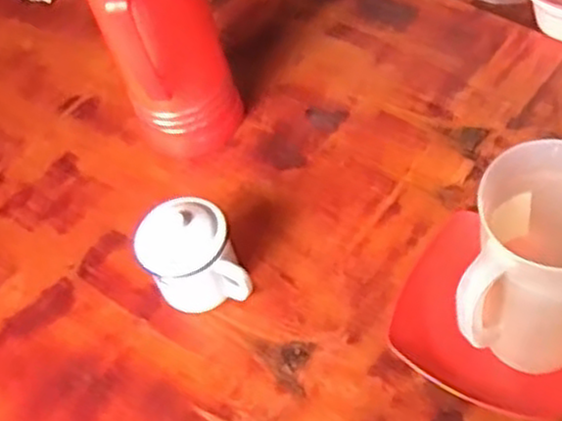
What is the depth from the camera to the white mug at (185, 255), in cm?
81.4
